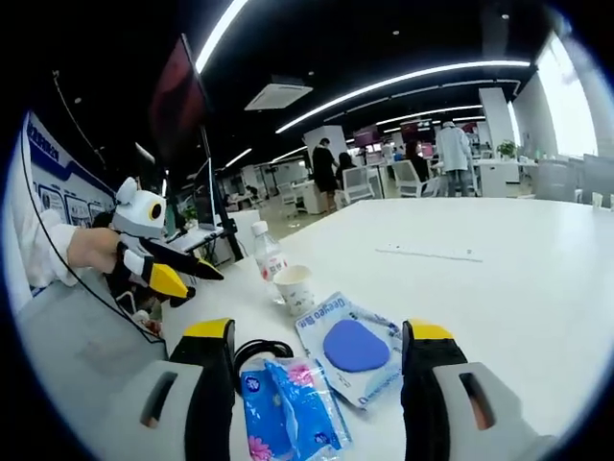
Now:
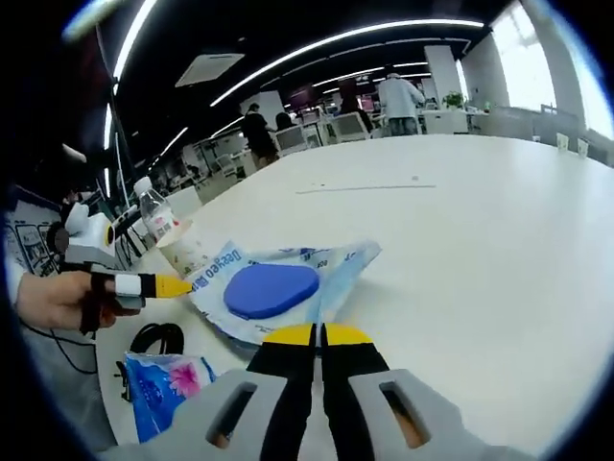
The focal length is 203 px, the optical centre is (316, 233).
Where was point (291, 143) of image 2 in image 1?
[354, 182]
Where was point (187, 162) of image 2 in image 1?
[246, 182]
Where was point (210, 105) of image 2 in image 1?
[276, 131]
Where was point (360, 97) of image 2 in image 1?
[420, 143]
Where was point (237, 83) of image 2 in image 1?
[303, 114]
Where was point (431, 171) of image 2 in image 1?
[481, 243]
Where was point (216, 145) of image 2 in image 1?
[276, 170]
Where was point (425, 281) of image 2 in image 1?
[464, 330]
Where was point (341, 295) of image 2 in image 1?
hidden
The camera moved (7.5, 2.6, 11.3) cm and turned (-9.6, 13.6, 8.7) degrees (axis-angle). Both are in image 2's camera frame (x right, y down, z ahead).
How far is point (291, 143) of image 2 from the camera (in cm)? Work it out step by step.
In image 1: (354, 182)
Lens distortion: too large to triangulate
Depth: about 267.2 cm
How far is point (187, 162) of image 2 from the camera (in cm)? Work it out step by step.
In image 1: (246, 182)
Lens distortion: too large to triangulate
Depth: about 436.4 cm
